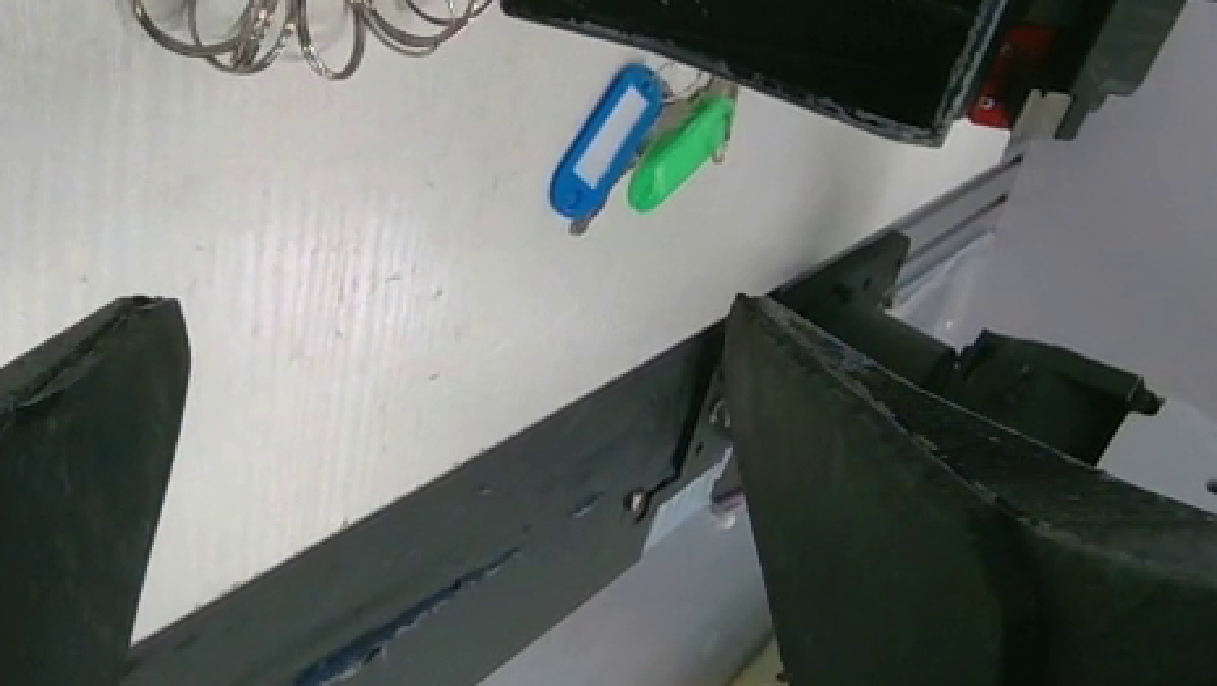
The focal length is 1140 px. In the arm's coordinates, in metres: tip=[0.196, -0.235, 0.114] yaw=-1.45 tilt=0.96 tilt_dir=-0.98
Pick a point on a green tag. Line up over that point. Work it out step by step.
Green tag: at (694, 142)
Going straight down, the gripper lands at: (44, 123)
Error right in the image ≈ 0.214 m
Error up in the image ≈ -0.081 m
Image right, in the arm's axes = (cos(yaw), sin(yaw)) = (cos(-1.45), sin(-1.45)) = (0.121, -0.993)
Image up, in the arm's axes = (-sin(yaw), cos(yaw)) = (0.993, 0.121)
Move = error right × image right + error up × image up = 0.214 × (0.121, -0.993) + (-0.081) × (0.993, 0.121) = (-0.055, -0.222) m
New position = tip + move = (0.196, -0.235) + (-0.055, -0.222) = (0.141, -0.457) m
Length of the move = √((-0.055)² + (-0.222)²) = 0.229 m
Lined up before the move (within 0.02 m)? 0.229 ≥ 0.02, so no
